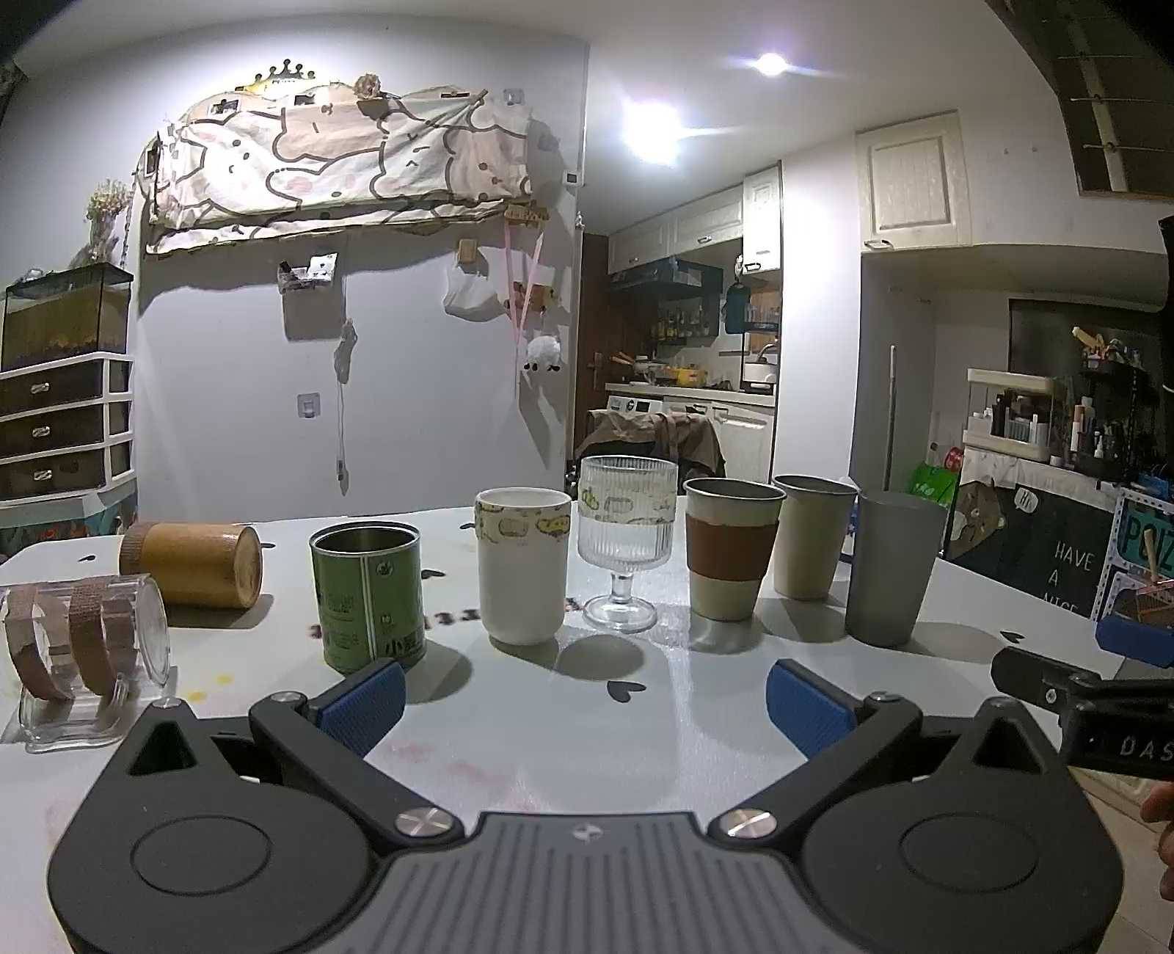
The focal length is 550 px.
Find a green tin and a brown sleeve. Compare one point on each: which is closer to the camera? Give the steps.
Green tin: at (369, 596), depth ≈ 29.8 cm
Brown sleeve: at (731, 556), depth ≈ 39.4 cm
Comparison: 29.8 < 39.4
Closer: green tin
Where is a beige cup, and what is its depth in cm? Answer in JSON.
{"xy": [811, 536], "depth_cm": 43.7}
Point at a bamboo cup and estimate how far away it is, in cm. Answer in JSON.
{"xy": [193, 563], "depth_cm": 33.8}
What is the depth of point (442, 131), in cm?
100.8
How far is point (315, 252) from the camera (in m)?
1.000
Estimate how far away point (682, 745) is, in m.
0.264
